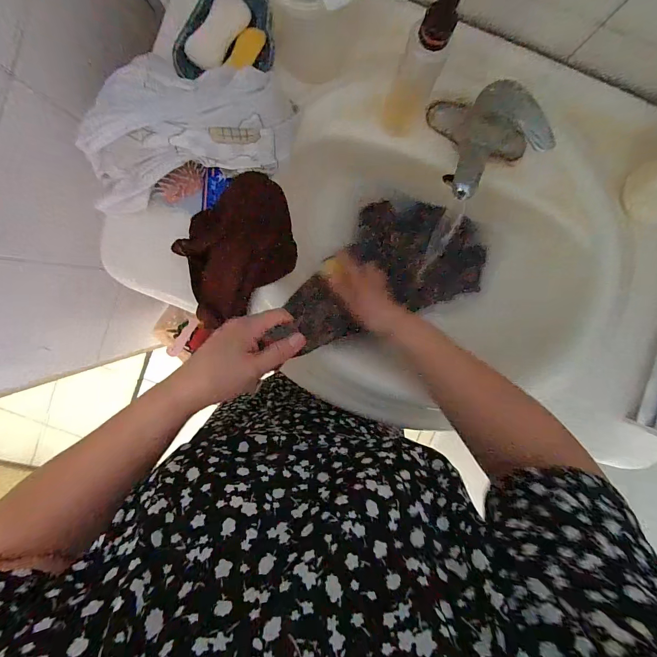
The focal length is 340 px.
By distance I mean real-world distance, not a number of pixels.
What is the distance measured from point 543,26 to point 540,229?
0.23 metres

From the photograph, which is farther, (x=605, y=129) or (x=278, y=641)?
(x=605, y=129)

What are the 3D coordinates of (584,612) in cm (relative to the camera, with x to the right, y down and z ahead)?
(13.5, 15.0, 18.2)

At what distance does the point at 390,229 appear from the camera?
521mm

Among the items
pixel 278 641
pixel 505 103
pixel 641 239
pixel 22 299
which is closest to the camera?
pixel 278 641

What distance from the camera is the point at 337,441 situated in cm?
32.5

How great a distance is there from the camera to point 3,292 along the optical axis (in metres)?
0.45

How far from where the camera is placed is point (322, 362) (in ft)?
1.44

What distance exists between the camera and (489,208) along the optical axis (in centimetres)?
50.9

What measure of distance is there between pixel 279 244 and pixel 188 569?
13.11 inches

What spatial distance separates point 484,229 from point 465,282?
0.273ft

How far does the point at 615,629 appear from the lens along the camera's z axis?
0.17 m

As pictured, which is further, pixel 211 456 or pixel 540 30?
pixel 540 30

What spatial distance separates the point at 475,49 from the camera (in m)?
0.42

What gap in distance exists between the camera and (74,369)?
26.14 inches

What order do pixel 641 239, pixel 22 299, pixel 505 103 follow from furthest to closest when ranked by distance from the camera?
pixel 22 299 > pixel 641 239 > pixel 505 103

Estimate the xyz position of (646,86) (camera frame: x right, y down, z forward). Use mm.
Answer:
(345, -262, 373)

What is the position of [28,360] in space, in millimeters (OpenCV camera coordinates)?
(-477, 51, 549)

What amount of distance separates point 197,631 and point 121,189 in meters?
0.42

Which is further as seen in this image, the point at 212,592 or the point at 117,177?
the point at 117,177

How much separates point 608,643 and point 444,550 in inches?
3.26

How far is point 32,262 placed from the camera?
18.49 inches

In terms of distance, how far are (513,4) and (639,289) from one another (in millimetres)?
371
